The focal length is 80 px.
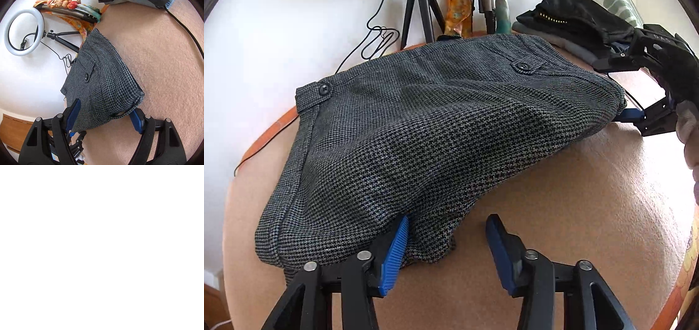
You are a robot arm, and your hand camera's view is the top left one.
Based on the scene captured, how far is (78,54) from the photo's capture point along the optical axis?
0.782 feet

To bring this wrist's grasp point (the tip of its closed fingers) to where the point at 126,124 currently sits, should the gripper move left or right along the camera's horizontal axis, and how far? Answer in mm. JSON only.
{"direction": "right", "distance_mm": 40}

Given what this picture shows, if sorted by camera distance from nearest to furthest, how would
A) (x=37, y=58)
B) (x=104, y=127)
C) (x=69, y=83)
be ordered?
(x=104, y=127) → (x=69, y=83) → (x=37, y=58)

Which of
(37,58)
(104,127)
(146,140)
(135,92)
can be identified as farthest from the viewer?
(37,58)

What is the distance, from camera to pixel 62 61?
0.45 metres

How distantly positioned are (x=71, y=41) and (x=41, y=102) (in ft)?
2.69

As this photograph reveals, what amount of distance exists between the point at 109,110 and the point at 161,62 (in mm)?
97

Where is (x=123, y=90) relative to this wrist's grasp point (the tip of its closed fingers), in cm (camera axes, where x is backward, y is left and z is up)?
(3.8, -2.4, 2.4)

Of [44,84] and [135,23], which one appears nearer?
[135,23]

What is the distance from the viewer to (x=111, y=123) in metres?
0.14

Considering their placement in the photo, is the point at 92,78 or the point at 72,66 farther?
the point at 72,66

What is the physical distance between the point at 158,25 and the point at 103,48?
0.11 m

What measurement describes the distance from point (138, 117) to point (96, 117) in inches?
2.84

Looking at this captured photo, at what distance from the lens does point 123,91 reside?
0.299 ft

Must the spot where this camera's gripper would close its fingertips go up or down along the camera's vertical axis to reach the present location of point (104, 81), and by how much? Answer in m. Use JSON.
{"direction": "up", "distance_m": 0.034}

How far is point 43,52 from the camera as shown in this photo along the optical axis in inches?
13.66

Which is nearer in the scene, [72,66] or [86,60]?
[86,60]

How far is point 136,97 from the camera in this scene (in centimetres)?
8.1

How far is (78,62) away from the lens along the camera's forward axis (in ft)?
0.79

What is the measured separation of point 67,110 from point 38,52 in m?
0.46

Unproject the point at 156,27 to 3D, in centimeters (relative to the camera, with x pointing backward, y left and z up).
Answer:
(-8.0, -8.6, 8.4)

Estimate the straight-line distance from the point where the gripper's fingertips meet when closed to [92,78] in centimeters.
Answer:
6.2

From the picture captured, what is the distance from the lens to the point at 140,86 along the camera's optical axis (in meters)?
0.10

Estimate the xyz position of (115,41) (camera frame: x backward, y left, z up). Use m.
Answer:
(-0.162, -0.030, 0.090)

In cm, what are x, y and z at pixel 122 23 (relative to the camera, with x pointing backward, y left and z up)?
(-14.5, -4.8, 13.7)

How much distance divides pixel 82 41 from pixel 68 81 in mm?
237

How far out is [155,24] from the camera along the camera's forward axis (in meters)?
0.08
